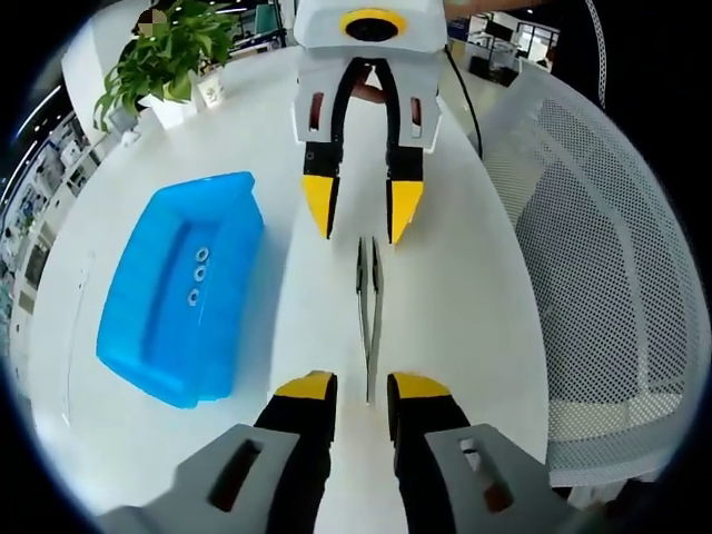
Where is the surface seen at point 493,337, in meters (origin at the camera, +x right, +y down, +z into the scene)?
(0.097, 0.051, 0.147)

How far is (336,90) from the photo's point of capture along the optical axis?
11.1 centimetres

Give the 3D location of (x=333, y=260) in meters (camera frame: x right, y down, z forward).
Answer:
(-0.021, -0.006, 0.178)

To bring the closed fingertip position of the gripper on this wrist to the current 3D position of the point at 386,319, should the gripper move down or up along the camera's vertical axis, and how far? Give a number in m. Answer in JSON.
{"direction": "up", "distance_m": 0.024}

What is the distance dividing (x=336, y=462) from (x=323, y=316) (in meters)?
0.100

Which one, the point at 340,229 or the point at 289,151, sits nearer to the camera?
the point at 340,229

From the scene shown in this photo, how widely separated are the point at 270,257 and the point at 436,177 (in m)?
0.182

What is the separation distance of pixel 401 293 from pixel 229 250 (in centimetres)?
12.2

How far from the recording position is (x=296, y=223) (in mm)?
196

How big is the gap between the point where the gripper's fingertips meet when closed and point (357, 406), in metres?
0.030

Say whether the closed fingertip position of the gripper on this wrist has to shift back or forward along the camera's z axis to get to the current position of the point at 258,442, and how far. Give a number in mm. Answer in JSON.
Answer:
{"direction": "back", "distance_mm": 64}

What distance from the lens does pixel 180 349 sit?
0.446ft

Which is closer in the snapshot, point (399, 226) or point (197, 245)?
point (399, 226)

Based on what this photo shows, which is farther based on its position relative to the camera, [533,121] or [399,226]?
[533,121]

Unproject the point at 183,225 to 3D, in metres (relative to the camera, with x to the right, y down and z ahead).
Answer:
(-0.184, -0.045, 0.190)

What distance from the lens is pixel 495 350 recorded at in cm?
14.2

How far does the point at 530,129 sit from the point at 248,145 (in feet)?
1.232

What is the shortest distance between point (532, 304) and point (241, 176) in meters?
0.256

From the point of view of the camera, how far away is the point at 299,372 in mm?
138

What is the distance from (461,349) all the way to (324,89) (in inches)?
7.50

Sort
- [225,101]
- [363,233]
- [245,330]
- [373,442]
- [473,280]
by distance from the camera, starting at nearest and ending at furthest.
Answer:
[373,442], [245,330], [473,280], [363,233], [225,101]

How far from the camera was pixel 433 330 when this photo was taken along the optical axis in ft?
0.497

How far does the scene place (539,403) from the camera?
0.118 metres

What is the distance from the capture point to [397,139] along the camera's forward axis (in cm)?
12.3

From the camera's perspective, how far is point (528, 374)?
0.430 feet

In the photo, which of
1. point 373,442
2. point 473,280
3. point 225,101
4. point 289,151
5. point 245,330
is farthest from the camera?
point 225,101

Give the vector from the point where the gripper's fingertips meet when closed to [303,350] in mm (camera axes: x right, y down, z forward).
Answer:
(-41, -4, 29)
